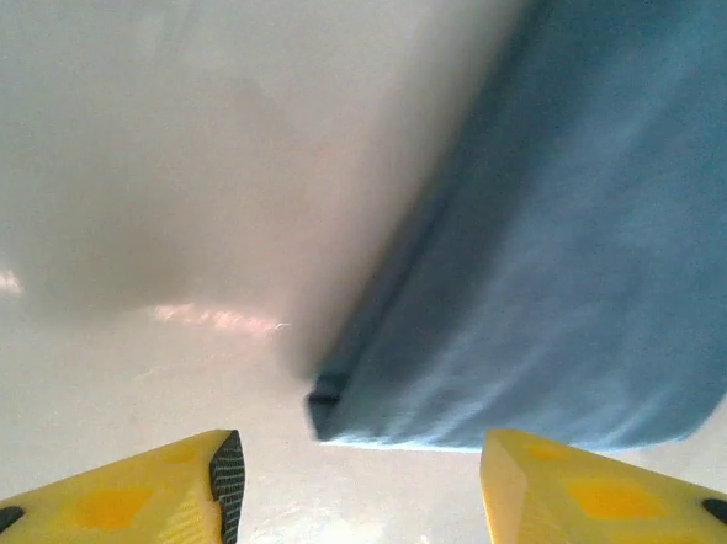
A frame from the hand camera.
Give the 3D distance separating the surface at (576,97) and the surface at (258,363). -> about 0.100 meters
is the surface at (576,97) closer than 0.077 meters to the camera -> no
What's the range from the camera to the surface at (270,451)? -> about 0.142 meters
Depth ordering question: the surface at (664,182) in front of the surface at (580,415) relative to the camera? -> yes
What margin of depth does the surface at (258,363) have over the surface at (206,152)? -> about 0.033 meters
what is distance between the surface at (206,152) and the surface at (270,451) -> about 0.092 meters
